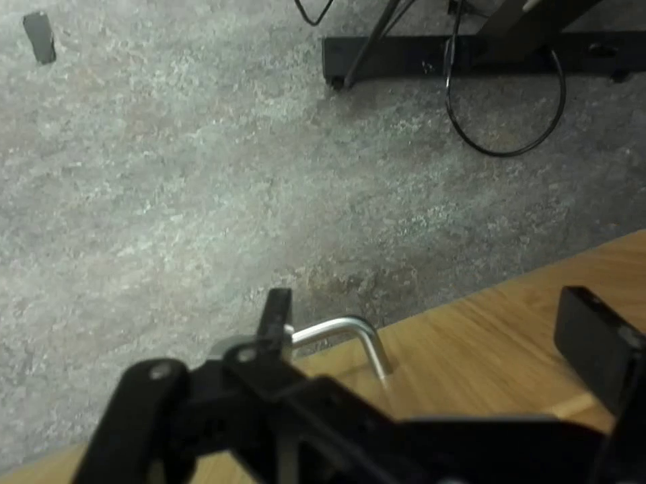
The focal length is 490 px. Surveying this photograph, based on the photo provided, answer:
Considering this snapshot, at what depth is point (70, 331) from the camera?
0.964 meters

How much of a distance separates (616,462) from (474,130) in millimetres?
933

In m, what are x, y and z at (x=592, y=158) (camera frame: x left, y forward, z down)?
(-0.518, 0.946, -0.160)

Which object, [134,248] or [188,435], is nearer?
[188,435]

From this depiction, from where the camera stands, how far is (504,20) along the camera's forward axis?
725 mm

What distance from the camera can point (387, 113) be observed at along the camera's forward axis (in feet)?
3.094

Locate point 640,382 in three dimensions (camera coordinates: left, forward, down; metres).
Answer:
(-0.064, 0.098, 0.028)

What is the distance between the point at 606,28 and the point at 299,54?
1.917ft

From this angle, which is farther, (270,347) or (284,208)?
(284,208)

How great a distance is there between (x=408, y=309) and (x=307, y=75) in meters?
0.492

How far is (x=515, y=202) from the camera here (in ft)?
3.122

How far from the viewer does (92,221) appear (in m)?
0.955

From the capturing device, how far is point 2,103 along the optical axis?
94.8 centimetres

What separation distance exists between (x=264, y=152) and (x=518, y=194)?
49.6cm

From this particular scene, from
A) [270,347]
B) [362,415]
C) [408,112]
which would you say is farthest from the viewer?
[408,112]

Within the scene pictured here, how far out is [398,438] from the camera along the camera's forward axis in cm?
8.2

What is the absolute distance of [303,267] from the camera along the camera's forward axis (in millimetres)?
959

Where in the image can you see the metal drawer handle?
[346, 327]
